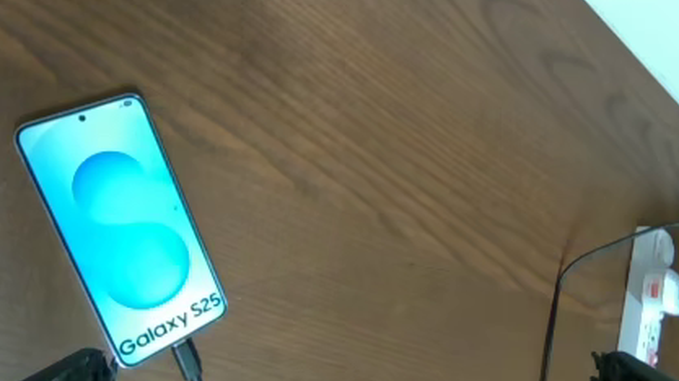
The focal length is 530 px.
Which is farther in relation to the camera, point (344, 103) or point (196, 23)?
point (344, 103)

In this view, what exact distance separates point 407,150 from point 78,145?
250mm

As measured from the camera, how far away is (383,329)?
0.420m

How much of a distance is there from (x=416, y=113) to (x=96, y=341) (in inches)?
11.49

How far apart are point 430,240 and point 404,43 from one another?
0.168 meters

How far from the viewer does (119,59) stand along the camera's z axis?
12.22 inches

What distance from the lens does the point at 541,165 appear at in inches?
21.73

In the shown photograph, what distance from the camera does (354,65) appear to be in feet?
1.349

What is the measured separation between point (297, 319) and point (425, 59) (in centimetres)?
24.4

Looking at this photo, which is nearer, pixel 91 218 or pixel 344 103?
pixel 91 218

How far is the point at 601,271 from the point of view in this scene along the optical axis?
2.027 feet

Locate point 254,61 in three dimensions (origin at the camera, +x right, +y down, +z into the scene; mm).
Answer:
(-57, -88, 361)

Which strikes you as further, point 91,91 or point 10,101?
point 91,91

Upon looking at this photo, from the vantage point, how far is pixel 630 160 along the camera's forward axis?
2.189 feet

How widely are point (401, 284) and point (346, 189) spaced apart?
0.095 metres

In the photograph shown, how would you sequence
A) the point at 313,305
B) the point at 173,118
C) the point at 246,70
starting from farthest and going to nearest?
the point at 313,305
the point at 246,70
the point at 173,118

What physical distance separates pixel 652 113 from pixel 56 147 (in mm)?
719

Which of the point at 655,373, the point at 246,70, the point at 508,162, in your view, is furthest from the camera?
the point at 508,162

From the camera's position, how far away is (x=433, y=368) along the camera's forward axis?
0.452 meters

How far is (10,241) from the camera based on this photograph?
0.276 meters

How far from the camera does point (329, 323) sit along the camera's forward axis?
391 mm

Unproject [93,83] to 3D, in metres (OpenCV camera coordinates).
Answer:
(-0.139, -0.060, 0.302)

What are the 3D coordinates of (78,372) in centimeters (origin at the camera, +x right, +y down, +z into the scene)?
(-4.3, 3.0, 8.7)
